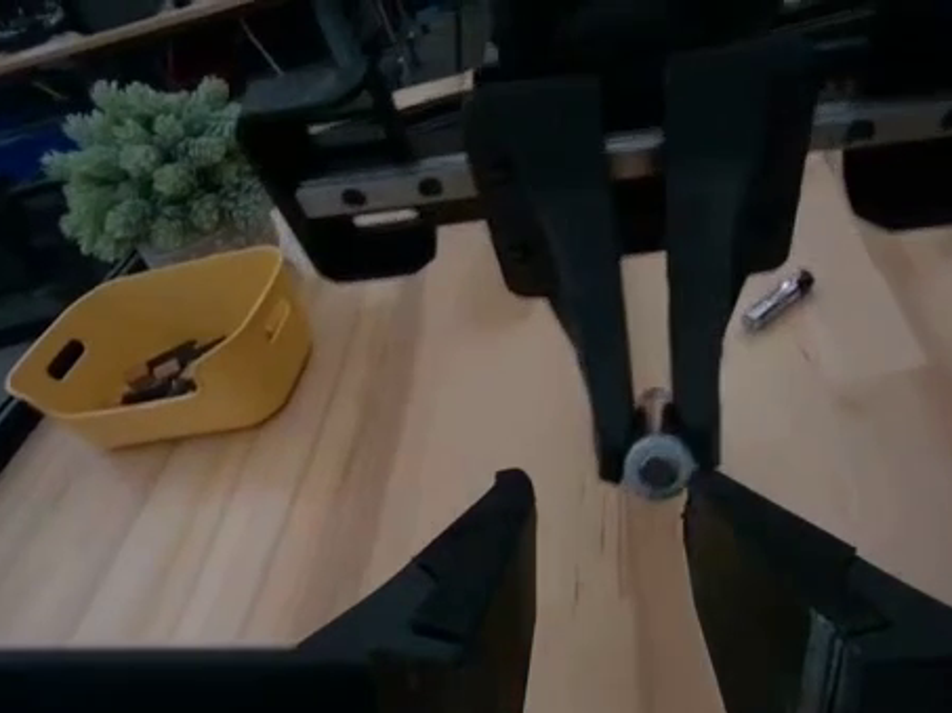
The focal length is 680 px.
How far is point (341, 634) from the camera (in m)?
0.060
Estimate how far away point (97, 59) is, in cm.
266.8
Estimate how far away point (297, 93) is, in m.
0.151
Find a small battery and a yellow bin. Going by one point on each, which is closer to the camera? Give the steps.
Small battery: at (768, 308), depth: about 33.3 cm
Yellow bin: at (225, 295), depth: about 42.2 cm
Depths: 33.3 < 42.2
Answer: small battery
